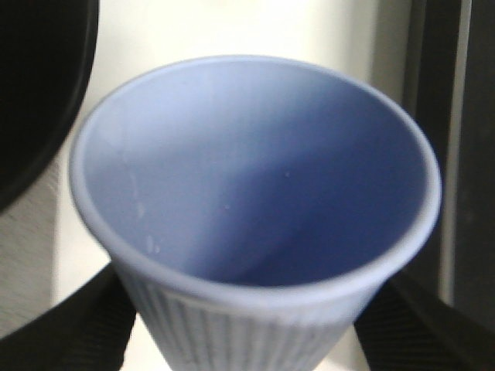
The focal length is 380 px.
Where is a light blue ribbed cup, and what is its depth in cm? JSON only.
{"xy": [253, 191], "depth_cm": 14.5}
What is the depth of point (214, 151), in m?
0.138
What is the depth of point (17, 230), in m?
0.331
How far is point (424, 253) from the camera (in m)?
0.253
